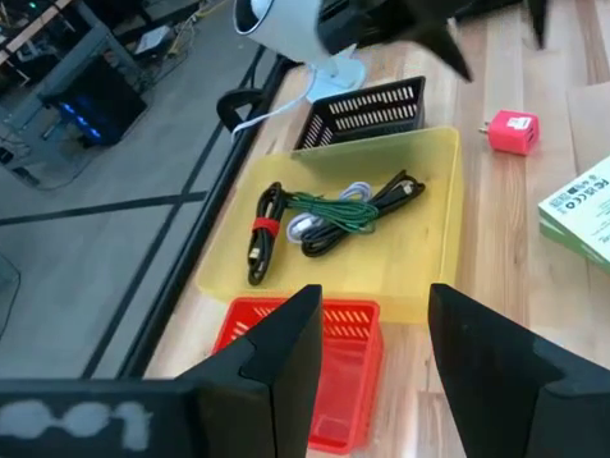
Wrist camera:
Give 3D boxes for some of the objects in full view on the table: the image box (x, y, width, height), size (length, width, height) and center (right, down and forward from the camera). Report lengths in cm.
- red power adapter: [480, 110, 60, 46]; [4.5, 3.3, 3.3]; [21.2, -9.7, 40.9] cm

